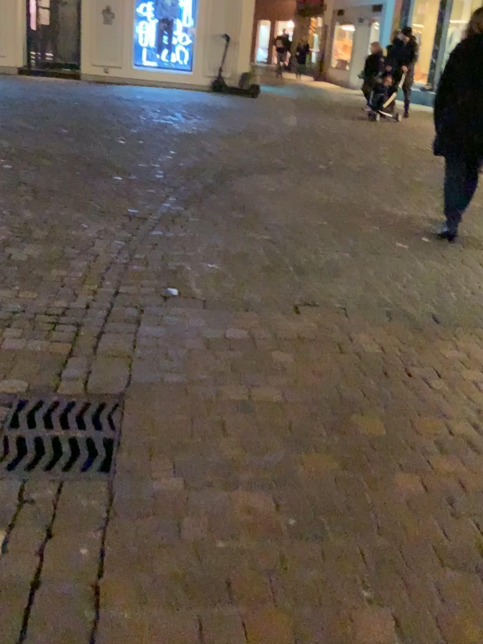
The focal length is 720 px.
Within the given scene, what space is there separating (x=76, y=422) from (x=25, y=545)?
650 mm

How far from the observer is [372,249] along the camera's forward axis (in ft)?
15.7

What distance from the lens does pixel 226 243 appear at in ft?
15.2

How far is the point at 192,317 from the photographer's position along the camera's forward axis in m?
3.45

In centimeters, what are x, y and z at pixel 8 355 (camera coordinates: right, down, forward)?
(-95, 13, 295)

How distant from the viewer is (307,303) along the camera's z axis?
3.74 meters

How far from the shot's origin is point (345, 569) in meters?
1.91

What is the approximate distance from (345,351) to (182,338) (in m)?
0.73

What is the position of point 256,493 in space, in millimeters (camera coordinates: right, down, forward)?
(46, 519, 2200)

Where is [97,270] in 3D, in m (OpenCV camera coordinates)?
(-0.80, -0.29, 3.97)

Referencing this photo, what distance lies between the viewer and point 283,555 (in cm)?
195

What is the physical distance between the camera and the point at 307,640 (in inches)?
66.5

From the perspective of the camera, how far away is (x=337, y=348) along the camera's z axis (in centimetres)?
325

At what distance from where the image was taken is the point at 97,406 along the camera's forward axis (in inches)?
105

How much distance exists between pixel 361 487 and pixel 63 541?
35.5 inches

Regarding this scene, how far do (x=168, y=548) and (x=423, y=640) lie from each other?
679mm

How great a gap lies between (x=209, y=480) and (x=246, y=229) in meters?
2.92
